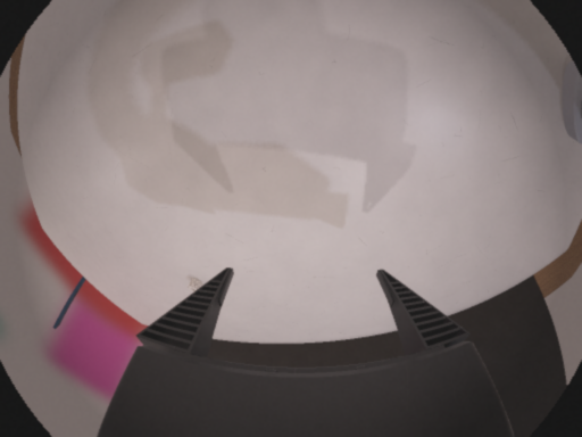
How far would my fingertips travel in a straight line to get to the gear, in centimeters? Just the number.
22.4
Along the approach axis only, how far from the fingertips to the spot at (433, 172), in centimeters? Just the number.
2.3
left or right to line up w/ the spot at (159, 260)?
left
